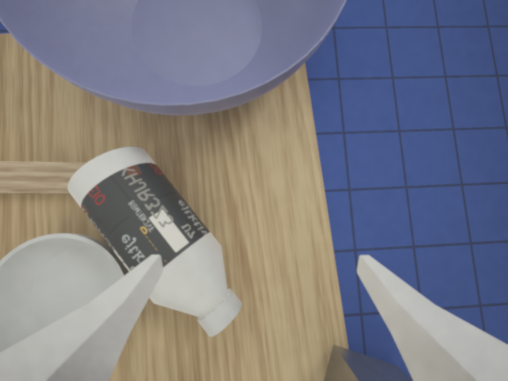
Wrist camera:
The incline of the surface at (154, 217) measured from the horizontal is 25 degrees.
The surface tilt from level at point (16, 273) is 67 degrees.
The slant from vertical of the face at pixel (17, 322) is 31 degrees.
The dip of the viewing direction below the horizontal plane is 83 degrees.
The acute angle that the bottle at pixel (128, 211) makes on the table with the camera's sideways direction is 51 degrees.
